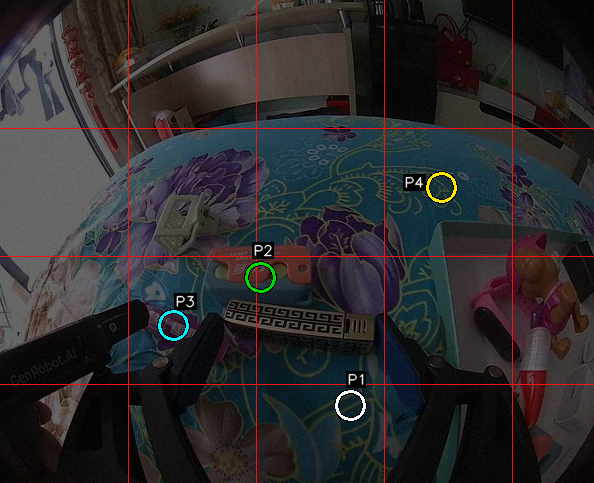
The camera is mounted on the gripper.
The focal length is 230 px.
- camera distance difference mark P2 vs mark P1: 0.037 metres
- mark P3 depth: 0.129 metres
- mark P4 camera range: 0.180 metres
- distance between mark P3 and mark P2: 0.068 metres
